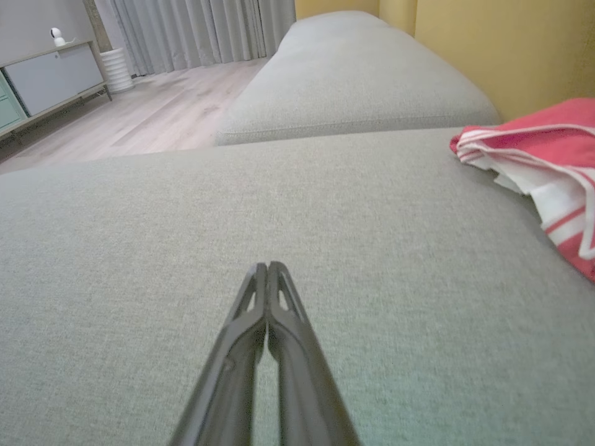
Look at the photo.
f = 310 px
Give the depth of the garment @ (580, 167) relative to the camera.
=> 22.0 centimeters
Give me the depth of the point at (150, 256).
=> 23.9 centimeters
Give me the depth of the point at (157, 97).
=> 251.7 centimeters
Which is nearer to us in this shot, the point at (105, 324) or the point at (168, 98)?
=> the point at (105, 324)
Checking: how far is the garment @ (580, 167) from the point at (157, 97)?
=> 285.6 centimeters
Please tell me the depth of the point at (496, 316) as seen from the camera.
=> 18.0 centimeters
What's the depth of the point at (289, 236) in this frame?
=> 24.2 centimeters
Where along the depth axis is the point at (388, 157), counting from the camera?
=> 34.1 centimeters
